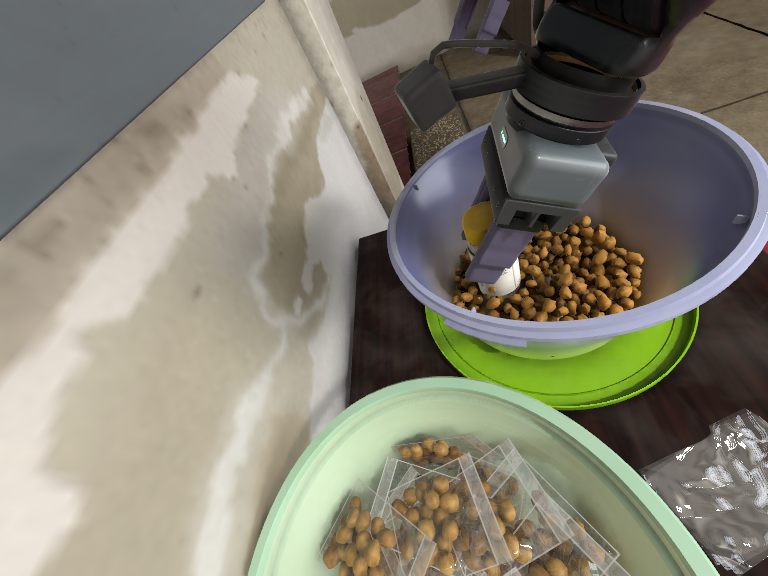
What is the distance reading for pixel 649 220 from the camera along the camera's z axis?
265 millimetres

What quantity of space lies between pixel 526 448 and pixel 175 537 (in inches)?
8.66

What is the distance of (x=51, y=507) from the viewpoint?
0.121 m

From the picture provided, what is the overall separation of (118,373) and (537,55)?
0.275m

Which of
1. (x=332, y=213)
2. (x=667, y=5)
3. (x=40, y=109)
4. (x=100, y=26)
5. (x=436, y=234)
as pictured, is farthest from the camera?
(x=332, y=213)

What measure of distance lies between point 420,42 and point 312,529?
2271 millimetres

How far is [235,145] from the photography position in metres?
0.282

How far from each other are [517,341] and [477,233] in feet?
0.345

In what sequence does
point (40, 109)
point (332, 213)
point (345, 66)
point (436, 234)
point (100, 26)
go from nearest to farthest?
point (40, 109) → point (100, 26) → point (436, 234) → point (332, 213) → point (345, 66)

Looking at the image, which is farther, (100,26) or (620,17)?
(100,26)

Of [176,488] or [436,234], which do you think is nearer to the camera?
[176,488]

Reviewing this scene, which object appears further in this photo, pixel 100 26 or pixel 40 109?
pixel 100 26

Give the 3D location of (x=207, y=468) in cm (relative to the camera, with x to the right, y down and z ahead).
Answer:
(-10.9, 11.2, 18.4)

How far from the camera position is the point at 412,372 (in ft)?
1.103

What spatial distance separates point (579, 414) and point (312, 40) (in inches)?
25.40

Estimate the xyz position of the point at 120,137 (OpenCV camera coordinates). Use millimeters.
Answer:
(-162, -92, 183)

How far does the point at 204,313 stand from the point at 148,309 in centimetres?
3.6

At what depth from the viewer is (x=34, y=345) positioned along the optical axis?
12.7 centimetres

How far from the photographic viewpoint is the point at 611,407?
250 millimetres

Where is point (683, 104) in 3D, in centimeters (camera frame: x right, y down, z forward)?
(87.5, -53.6, 86.9)

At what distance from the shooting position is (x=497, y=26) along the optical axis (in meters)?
0.507

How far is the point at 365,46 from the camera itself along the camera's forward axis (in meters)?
1.781

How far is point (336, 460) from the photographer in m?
0.225
